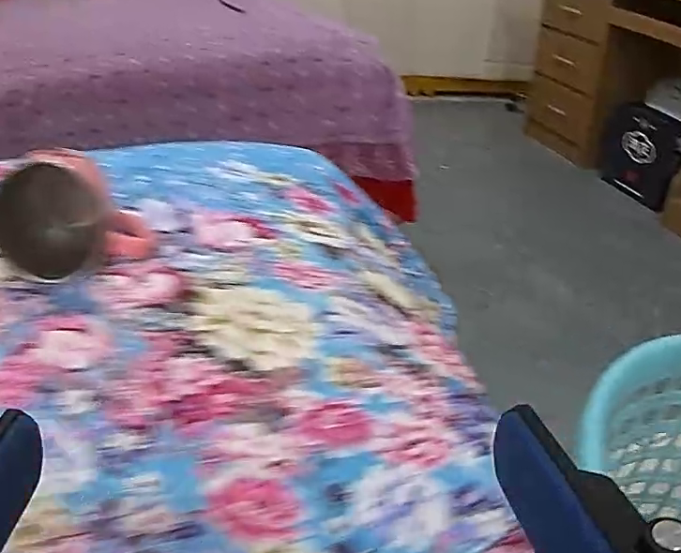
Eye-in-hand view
Is the spot at (x=384, y=5) more distant from the camera than 120 centimeters?
yes
Is the spot at (x=347, y=345) more distant from the camera than 60 centimeters?
no
Is the spot at (x=352, y=104) more distant from the camera than 50 centimeters?
yes
Is the spot at (x=571, y=415) more distant from the camera than 60 centimeters?
yes
Is the spot at (x=422, y=18) more distant from the camera than 100 centimeters?
yes
Is the spot at (x=140, y=73) more distant from the camera than 170 centimeters?
no
